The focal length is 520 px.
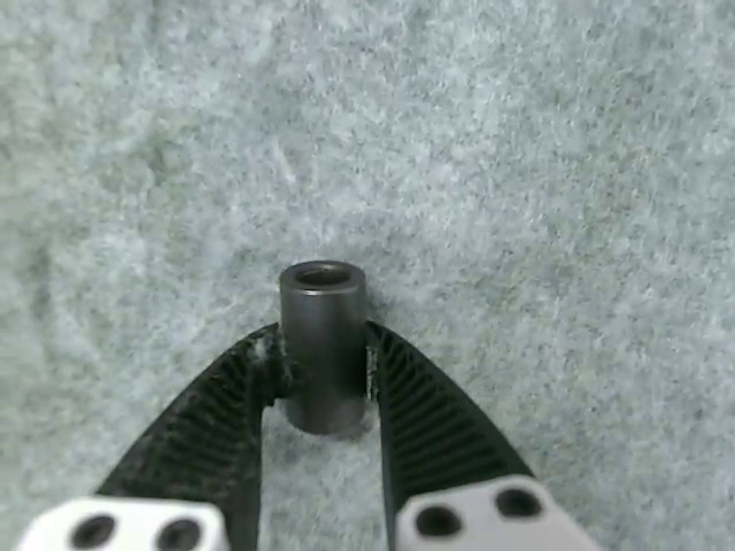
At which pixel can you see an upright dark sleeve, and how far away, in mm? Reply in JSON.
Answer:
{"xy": [323, 346], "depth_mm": 109}

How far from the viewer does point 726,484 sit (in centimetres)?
15.1

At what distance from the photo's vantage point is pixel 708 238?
14.4 cm

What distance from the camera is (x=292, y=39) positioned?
0.118m

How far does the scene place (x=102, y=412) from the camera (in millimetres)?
117

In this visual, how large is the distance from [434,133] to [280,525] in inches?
4.04

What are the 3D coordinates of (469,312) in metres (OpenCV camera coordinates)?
(0.027, 0.012, 0.132)

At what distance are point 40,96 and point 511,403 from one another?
5.14 inches

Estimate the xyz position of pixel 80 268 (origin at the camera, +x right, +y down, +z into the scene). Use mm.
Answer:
(-61, 0, 113)

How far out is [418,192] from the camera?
0.127 m

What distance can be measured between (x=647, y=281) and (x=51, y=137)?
0.489 feet

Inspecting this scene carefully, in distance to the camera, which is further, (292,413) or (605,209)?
(605,209)

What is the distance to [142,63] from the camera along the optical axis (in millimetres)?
112

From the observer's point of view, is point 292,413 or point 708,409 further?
point 708,409

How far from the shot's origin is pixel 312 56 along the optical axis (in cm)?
11.9

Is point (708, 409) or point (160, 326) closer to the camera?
point (160, 326)

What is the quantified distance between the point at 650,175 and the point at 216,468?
0.127 metres

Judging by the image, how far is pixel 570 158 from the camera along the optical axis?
5.26 inches
